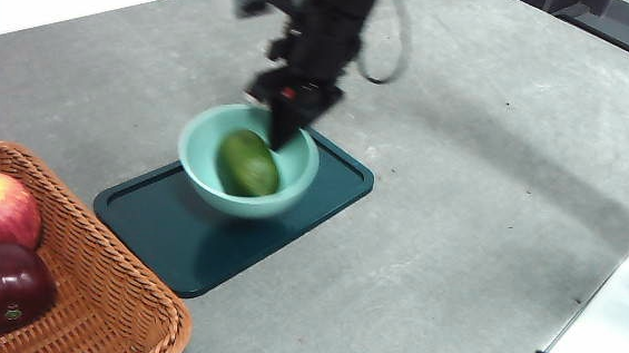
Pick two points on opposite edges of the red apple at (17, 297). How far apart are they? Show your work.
True span: about 6.2 cm
Opposite edges: (17, 245), (17, 326)
Apparent span = 326 - 245 = 81 px
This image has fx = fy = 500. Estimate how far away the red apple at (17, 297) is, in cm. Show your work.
Distance = focal length * true span / apparent span = 500 * 6.2 / 81 = 38.3 cm
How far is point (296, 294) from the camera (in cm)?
46.8
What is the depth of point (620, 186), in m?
0.649
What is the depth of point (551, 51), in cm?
88.6
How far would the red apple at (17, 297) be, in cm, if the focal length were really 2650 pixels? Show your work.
Distance = focal length * true span / apparent span = 2650 * 6.2 / 81 = 202.8 cm
